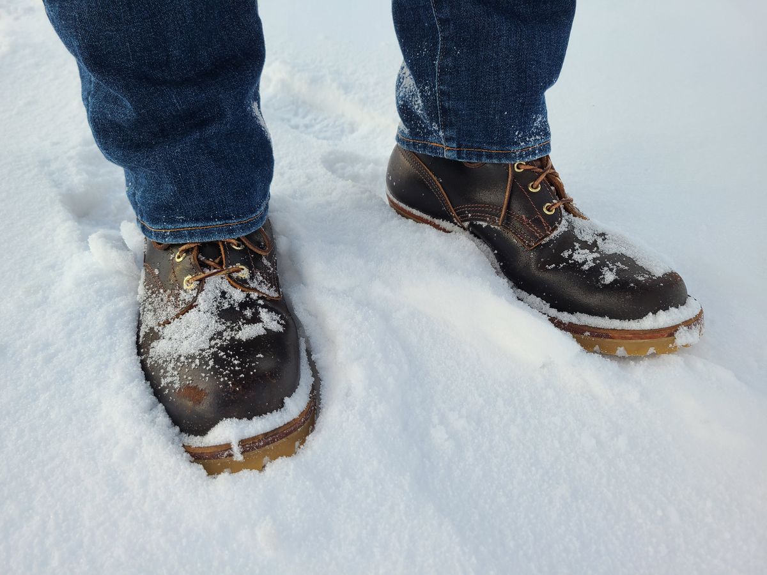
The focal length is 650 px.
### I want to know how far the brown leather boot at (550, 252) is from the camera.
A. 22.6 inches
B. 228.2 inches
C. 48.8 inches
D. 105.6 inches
A

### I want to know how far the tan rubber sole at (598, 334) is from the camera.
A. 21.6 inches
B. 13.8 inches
A

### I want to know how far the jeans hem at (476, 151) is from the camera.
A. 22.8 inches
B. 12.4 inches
A

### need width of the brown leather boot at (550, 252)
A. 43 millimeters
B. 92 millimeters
B

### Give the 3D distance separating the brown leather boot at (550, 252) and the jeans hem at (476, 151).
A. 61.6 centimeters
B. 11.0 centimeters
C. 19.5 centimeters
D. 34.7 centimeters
B

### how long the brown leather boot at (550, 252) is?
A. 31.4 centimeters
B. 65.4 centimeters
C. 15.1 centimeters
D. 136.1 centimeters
A

